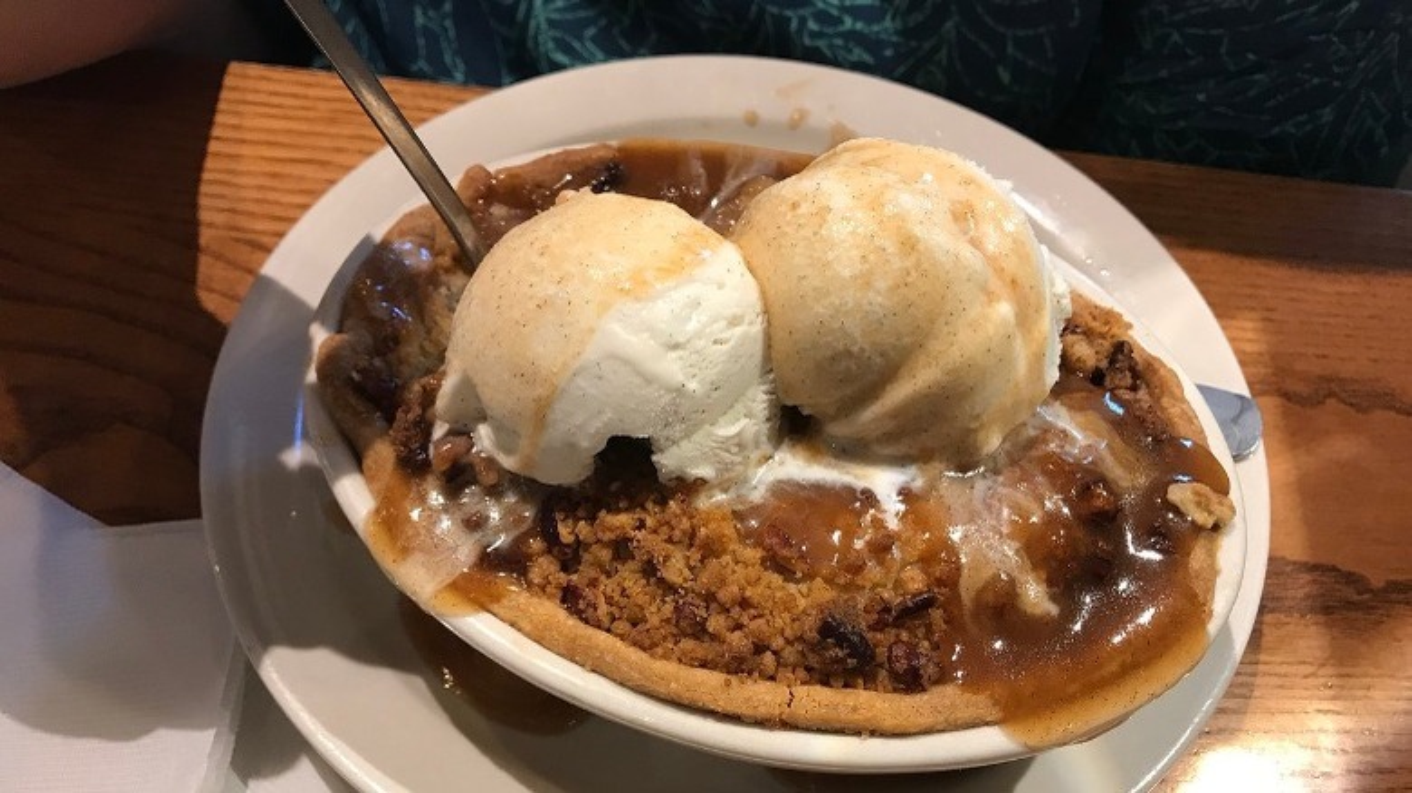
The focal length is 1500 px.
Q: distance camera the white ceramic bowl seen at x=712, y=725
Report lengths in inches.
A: 11.2
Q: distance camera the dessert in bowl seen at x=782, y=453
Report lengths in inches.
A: 12.0
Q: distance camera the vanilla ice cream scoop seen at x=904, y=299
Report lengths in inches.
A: 11.3
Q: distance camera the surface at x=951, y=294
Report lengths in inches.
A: 11.3
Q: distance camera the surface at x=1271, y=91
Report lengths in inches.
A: 17.2
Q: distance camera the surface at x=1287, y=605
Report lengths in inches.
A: 14.1
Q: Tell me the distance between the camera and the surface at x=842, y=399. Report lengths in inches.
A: 11.7
